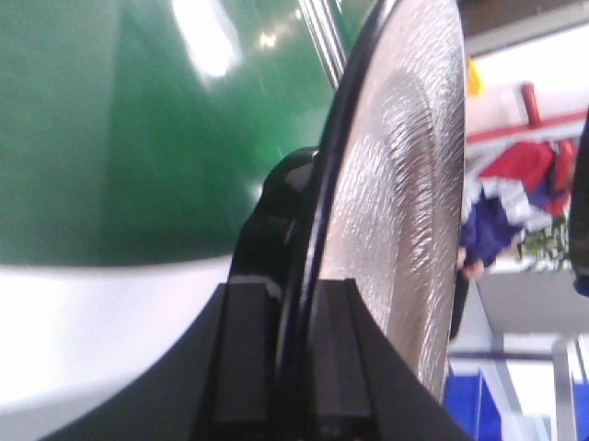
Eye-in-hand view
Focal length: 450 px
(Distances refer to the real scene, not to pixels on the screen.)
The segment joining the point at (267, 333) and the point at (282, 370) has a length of 8 mm.
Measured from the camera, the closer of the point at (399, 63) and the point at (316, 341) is the point at (316, 341).
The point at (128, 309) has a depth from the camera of 342 mm.
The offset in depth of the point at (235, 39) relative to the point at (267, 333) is 416 mm.
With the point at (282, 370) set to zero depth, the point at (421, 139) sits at 122 mm.
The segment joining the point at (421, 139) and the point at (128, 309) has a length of 248 mm.
